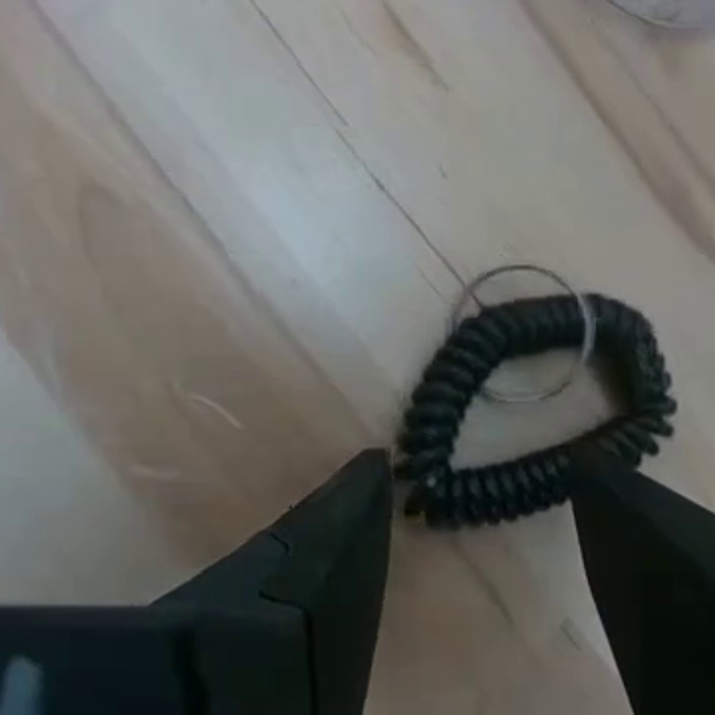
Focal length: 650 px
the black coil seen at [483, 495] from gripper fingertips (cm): 0.4
